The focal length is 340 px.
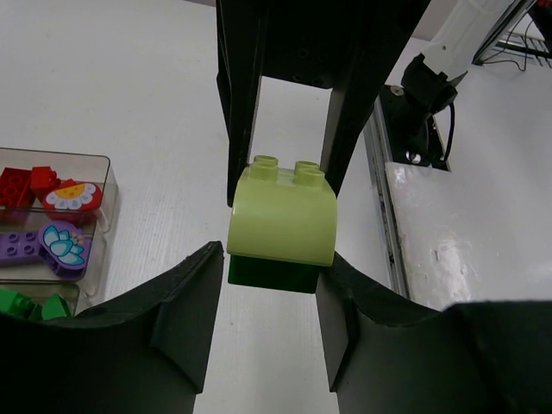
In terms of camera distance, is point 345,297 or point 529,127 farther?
point 529,127

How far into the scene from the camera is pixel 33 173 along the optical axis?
407mm

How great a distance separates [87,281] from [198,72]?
16.08 inches

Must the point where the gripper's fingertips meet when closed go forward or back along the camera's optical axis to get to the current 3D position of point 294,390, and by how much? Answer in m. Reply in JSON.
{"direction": "forward", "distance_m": 0.237}

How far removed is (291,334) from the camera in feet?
1.365

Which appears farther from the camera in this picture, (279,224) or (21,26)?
(21,26)

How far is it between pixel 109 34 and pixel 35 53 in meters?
0.124

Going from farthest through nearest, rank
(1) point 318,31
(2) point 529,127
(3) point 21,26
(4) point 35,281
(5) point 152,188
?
(2) point 529,127 → (3) point 21,26 → (5) point 152,188 → (4) point 35,281 → (1) point 318,31

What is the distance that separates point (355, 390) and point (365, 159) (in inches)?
21.54

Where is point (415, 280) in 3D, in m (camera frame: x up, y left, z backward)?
(-0.101, -0.200, -0.492)

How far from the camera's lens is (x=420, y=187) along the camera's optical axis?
584 millimetres

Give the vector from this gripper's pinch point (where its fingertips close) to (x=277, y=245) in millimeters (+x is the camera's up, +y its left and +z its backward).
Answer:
(6, -6, 49)

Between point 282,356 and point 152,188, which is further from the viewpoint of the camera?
point 152,188

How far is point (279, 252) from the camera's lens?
10.1 cm

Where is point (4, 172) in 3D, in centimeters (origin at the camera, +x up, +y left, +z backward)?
(4.9, 33.5, -40.8)

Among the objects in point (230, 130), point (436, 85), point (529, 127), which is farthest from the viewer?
point (529, 127)

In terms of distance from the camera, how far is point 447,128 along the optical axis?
0.681 m

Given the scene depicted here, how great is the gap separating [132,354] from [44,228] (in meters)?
0.377

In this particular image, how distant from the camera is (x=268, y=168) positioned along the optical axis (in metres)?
0.116

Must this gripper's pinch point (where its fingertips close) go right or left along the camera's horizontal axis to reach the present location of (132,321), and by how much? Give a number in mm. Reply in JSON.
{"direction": "left", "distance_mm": 22}

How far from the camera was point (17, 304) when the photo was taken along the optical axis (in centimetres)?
32.0

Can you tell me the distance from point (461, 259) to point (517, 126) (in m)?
0.416

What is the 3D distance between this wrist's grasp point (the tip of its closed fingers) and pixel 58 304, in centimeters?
30.6

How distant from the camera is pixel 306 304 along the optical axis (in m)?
0.439

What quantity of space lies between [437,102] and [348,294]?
55.4 cm

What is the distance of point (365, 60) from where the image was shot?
0.119 metres

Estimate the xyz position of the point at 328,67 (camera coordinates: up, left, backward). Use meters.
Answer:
(0.071, -0.024, -0.165)
